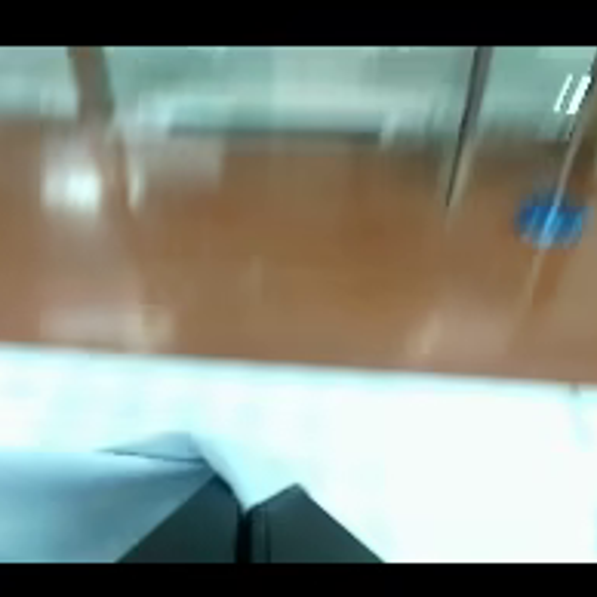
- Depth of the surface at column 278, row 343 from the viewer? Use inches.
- 36.3in.
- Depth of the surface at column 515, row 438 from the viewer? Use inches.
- 32.2in.
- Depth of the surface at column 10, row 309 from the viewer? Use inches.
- 37.7in.
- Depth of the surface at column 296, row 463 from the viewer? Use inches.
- 31.2in.
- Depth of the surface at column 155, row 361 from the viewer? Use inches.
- 35.5in.
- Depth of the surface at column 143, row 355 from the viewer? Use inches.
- 35.8in.
